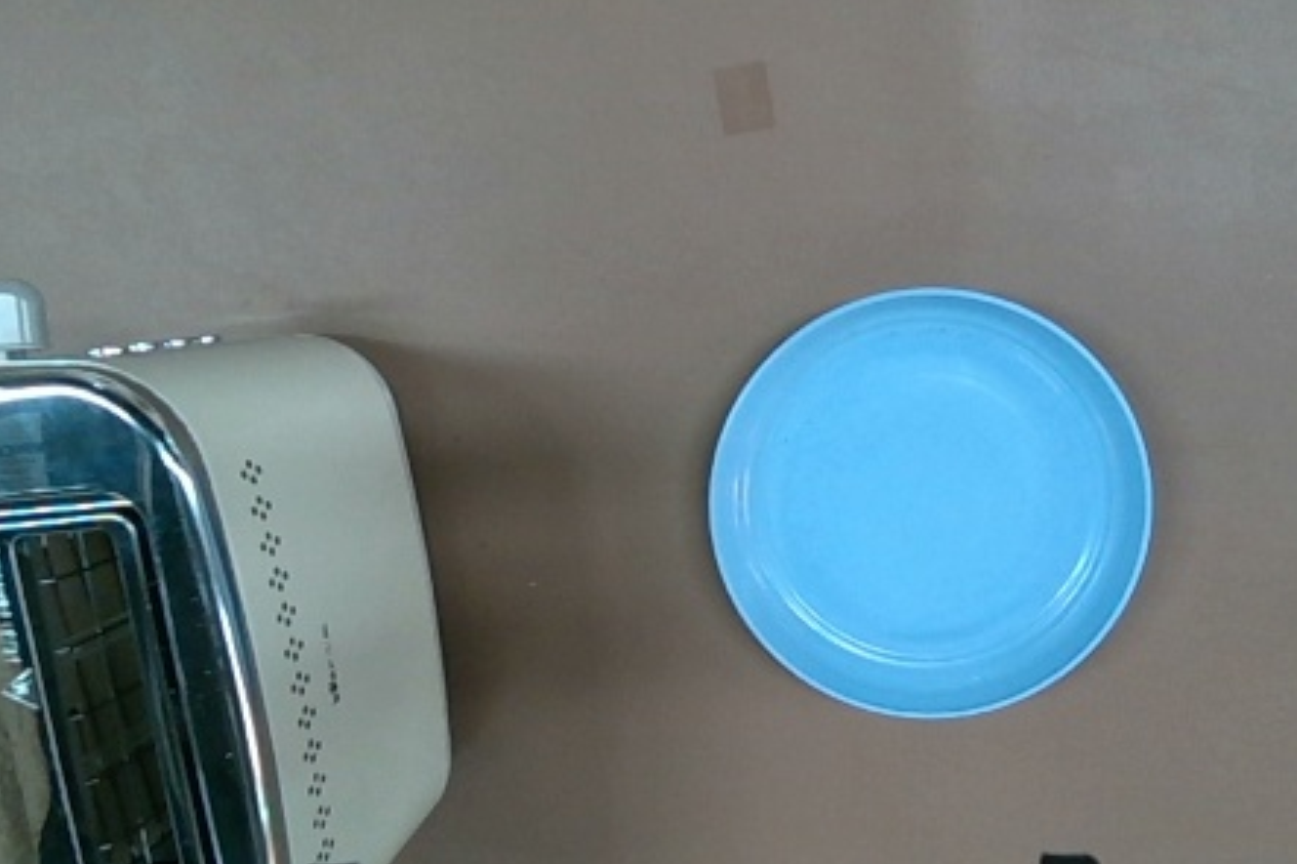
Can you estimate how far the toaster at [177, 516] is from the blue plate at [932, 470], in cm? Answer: 31.0 centimetres
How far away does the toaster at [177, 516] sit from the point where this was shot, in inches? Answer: 14.5 inches
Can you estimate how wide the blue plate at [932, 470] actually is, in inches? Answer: 7.9 inches
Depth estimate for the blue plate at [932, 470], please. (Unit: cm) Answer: 52.5 centimetres
